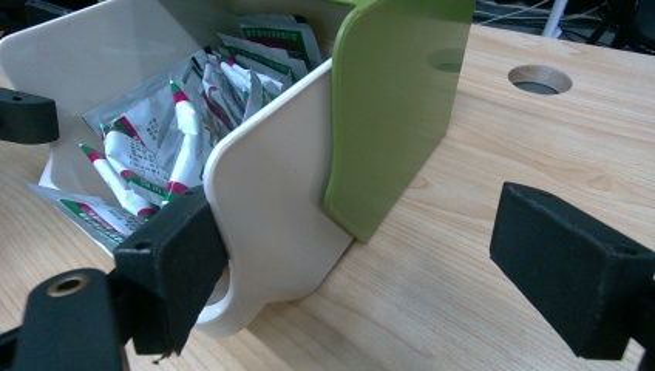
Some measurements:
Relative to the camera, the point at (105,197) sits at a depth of 7.1 inches.
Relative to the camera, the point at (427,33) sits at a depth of 5.6 inches.
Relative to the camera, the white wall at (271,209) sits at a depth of 3.7 inches.
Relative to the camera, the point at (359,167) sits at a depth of 5.5 inches.
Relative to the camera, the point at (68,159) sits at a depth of 6.5 inches.
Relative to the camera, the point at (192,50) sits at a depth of 7.7 inches.
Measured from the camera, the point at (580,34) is 60.5 inches away.
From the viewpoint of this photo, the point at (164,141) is 7.1 inches away.
